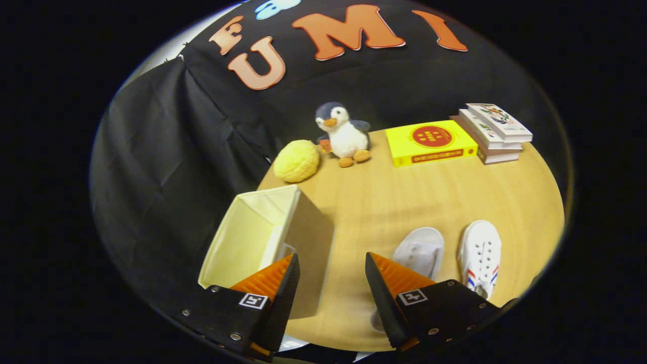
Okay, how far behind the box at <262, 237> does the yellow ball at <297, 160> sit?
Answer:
0.106 m
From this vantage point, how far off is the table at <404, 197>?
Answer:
0.357 m
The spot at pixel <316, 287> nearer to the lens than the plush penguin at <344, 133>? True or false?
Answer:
true
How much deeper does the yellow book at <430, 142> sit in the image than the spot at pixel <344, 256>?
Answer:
0.077 m
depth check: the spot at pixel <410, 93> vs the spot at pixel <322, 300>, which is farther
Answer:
the spot at pixel <410, 93>
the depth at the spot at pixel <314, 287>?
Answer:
0.248 m
